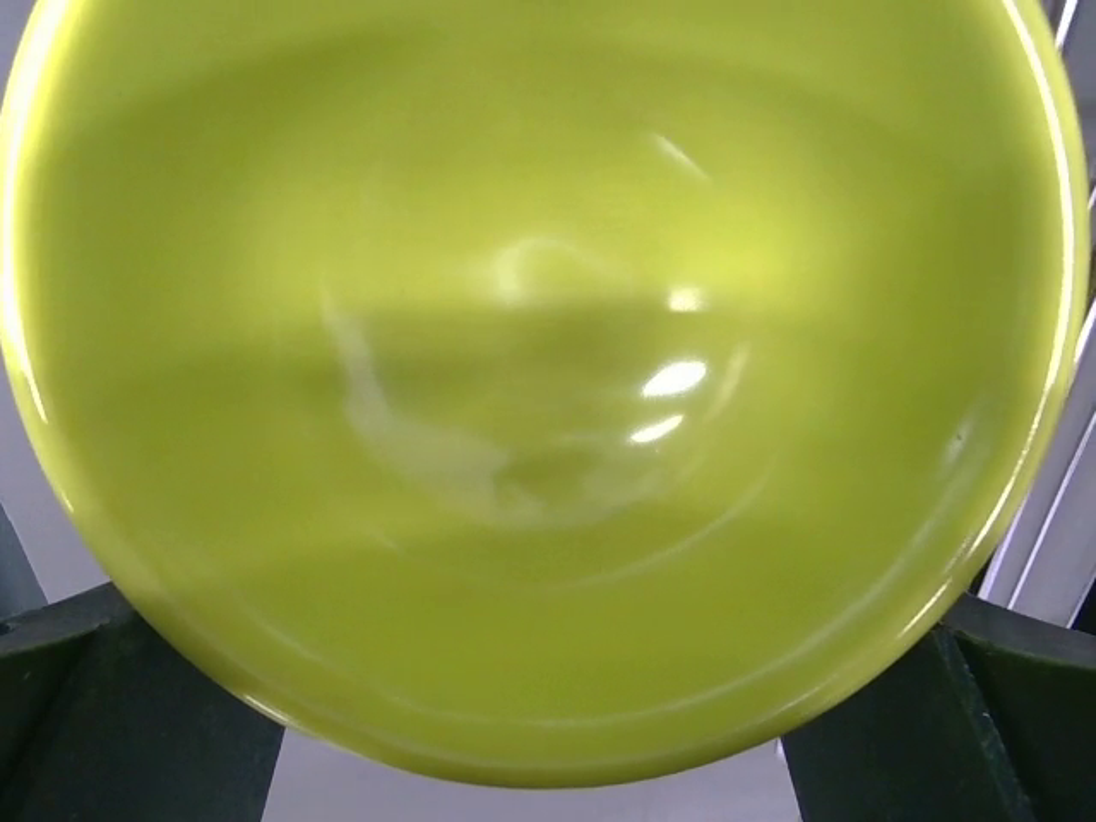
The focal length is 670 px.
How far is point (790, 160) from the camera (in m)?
0.096
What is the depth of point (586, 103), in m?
0.104
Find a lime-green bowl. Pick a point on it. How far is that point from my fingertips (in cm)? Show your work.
Where the fingertips would meet: pixel (531, 508), depth ~ 14.9 cm
Lime-green bowl: pixel (542, 386), depth ~ 11.2 cm
Forward = object depth - fingertip depth = 11.2 - 14.9 = -3.7 cm
Right of the fingertips ~ 0.3 cm
Down from the fingertips ~ -2.5 cm
Total distance = sqrt(forward**2 + right**2 + down**2) = sqrt((-3.7)**2 + 0.3**2 + (-2.5)**2) = 4.5 cm
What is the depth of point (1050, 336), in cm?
6.8
